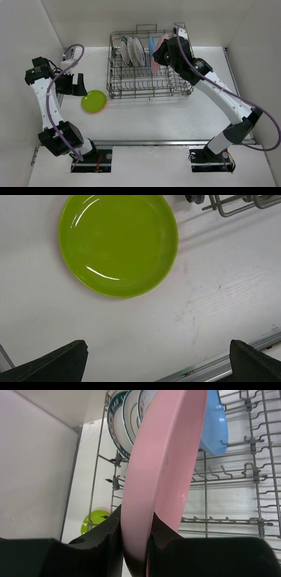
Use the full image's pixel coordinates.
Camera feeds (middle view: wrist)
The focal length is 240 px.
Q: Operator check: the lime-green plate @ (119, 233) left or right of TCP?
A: left
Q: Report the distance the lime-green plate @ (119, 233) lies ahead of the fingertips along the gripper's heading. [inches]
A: 8.3 inches
